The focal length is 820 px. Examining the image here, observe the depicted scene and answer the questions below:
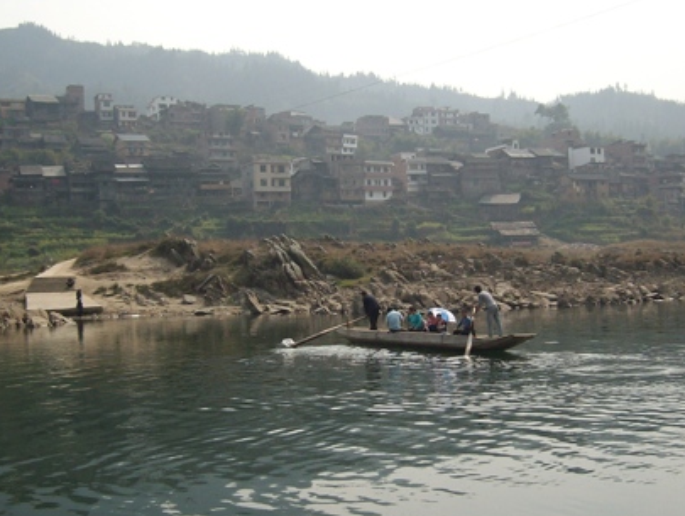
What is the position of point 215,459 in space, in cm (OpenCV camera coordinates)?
(-243, 386, 1563)

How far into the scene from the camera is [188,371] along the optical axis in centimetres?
2742

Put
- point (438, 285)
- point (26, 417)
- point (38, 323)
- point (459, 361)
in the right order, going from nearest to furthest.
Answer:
1. point (26, 417)
2. point (459, 361)
3. point (38, 323)
4. point (438, 285)

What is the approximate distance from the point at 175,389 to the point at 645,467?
14.0 m

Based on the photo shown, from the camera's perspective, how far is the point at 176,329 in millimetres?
43556

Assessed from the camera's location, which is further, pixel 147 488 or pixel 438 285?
pixel 438 285

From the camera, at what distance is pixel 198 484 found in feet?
46.0

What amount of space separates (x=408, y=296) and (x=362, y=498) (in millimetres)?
36837

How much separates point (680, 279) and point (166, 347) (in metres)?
41.2

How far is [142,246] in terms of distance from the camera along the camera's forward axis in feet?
207

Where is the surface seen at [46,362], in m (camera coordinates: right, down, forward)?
(-11.04, 3.92, 30.64)

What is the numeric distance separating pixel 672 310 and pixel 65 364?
3402cm

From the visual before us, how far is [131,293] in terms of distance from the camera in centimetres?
5473

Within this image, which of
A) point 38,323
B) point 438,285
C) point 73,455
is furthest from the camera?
point 438,285

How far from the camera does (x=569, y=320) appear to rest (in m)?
42.9

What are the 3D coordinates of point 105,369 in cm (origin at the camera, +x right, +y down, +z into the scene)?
(-814, 385, 2820)

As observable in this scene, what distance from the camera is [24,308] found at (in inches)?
2000

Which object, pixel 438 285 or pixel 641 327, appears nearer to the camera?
pixel 641 327

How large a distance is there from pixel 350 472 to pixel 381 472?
542mm

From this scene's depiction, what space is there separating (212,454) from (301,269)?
41.7 meters

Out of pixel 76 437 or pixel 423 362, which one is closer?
pixel 76 437

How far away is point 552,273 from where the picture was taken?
60.6 metres

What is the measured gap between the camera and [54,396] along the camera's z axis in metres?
23.1
